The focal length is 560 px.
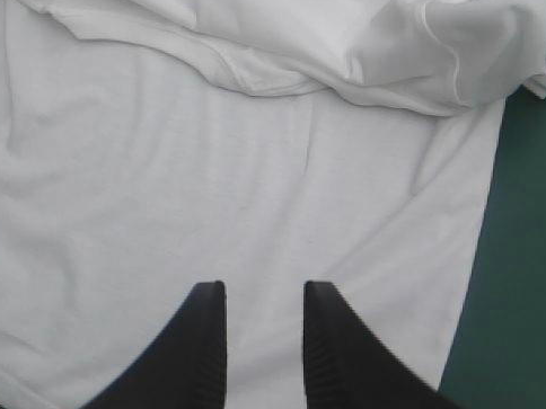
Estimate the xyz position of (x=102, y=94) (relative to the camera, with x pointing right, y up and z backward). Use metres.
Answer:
(-0.139, 0.090, -0.446)

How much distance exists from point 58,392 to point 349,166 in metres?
0.254

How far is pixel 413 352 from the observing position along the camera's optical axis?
1.168 ft

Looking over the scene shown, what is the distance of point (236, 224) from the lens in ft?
1.303

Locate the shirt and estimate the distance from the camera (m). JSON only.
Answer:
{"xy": [177, 190], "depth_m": 0.412}

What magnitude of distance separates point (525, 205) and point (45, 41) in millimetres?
405

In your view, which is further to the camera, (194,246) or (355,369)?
(194,246)

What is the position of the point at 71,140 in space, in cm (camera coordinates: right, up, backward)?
(-16.2, 5.2, -44.2)

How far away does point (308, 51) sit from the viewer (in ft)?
1.319

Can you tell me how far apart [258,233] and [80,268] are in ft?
0.444

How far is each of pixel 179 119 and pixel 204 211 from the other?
3.03 inches

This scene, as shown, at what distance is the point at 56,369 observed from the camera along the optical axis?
15.37 inches

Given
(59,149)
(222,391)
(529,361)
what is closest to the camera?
(222,391)

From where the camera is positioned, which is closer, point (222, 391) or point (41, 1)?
point (222, 391)

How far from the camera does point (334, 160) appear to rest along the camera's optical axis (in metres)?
0.401

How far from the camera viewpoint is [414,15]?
0.347 m

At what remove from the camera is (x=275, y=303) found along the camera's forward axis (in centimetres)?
37.6

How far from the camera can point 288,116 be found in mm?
416
